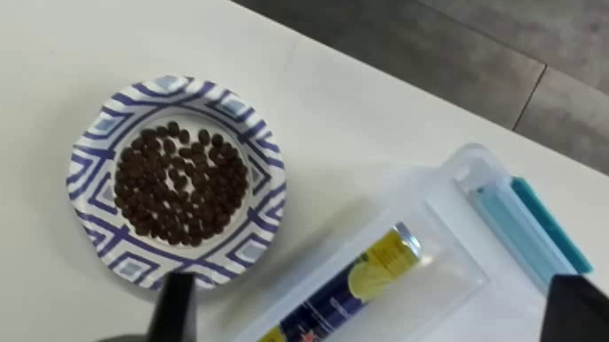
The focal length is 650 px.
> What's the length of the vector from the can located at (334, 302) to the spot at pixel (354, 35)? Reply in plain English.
About 97.5cm.
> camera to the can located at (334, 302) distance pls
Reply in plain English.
Its depth is about 44.1cm.
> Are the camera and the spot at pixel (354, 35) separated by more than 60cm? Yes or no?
Yes.
